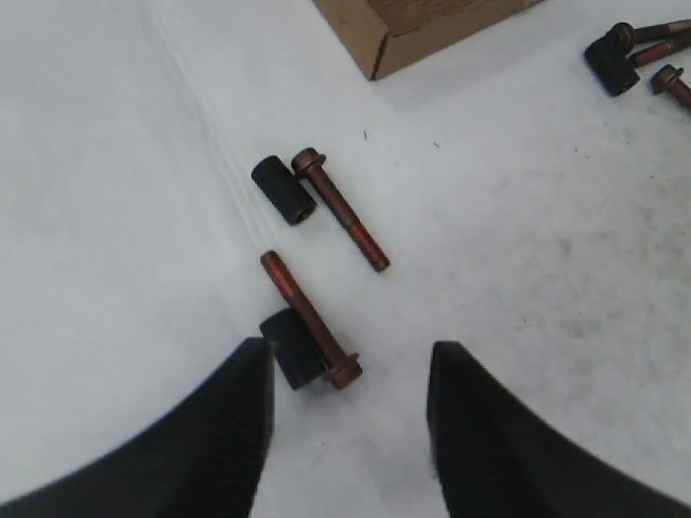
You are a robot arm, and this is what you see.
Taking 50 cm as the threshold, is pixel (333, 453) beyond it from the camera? no
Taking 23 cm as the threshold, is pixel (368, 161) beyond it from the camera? yes
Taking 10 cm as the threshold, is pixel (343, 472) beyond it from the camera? yes
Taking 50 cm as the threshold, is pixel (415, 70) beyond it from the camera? no
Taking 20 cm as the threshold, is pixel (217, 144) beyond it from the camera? yes
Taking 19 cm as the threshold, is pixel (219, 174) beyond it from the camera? yes
